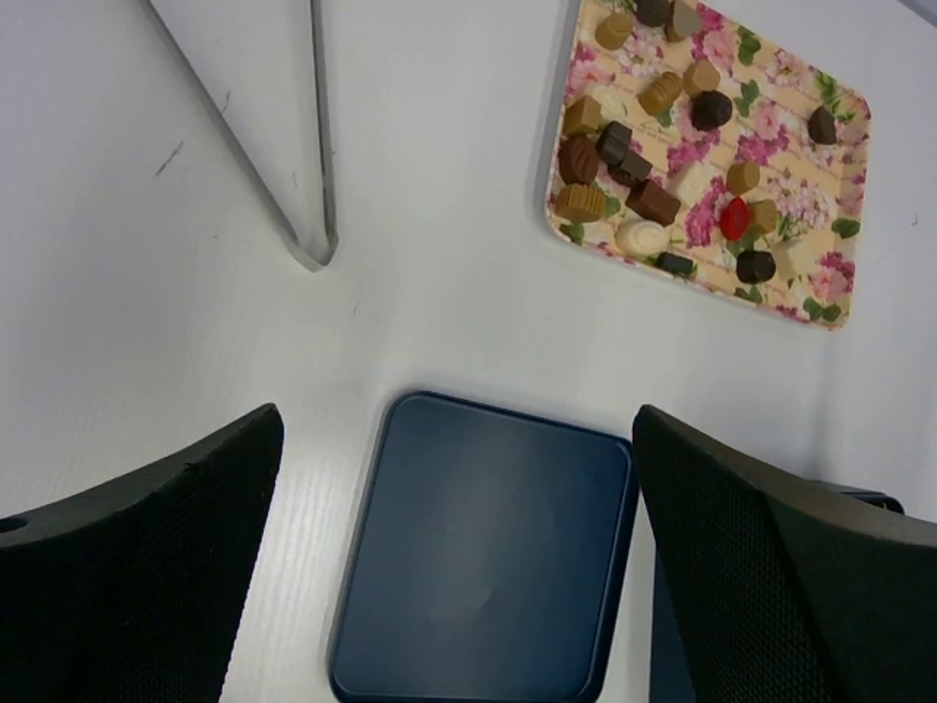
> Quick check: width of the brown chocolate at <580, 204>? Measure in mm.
31 mm.
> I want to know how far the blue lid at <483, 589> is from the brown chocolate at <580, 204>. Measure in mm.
252 mm.
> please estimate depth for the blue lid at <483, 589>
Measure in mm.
361 mm.
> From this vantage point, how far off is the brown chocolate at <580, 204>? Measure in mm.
367 mm.
